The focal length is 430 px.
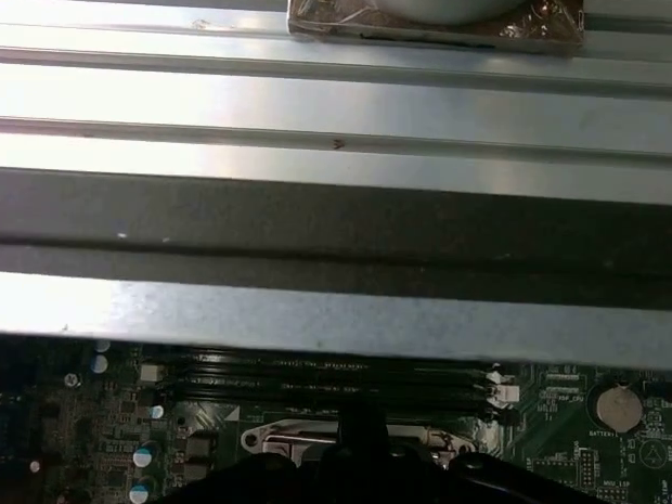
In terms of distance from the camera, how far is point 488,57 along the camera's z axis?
0.776 feet

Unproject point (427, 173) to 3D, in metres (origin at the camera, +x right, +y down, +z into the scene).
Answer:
(0.049, -0.041, 0.229)

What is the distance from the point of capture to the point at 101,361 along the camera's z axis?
183mm

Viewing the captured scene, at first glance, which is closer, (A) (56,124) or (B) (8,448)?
(B) (8,448)

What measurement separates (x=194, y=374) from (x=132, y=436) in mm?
39

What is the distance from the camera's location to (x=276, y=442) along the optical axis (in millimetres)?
183

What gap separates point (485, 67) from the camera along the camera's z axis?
0.774ft

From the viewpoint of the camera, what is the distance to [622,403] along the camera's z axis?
18.5 centimetres

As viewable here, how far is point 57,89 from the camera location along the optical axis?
0.230m

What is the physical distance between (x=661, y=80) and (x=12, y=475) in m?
0.368

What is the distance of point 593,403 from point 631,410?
0.60 inches

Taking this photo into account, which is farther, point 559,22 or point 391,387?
point 559,22

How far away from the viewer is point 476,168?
0.754ft

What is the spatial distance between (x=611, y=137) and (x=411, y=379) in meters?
0.170

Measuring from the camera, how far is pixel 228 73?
235mm

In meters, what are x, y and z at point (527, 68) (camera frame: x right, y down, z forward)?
(0.105, -0.100, 0.236)

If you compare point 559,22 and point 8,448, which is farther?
point 559,22

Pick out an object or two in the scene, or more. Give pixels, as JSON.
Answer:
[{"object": "case wall", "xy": [336, 221]}]
